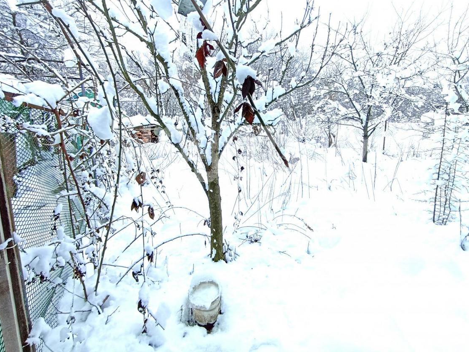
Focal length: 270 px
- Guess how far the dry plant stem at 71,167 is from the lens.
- 2.24 metres
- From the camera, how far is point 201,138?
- 2.50 metres
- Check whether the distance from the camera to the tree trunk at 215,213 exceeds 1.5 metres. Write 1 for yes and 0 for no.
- 1
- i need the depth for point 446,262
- 2.81 metres
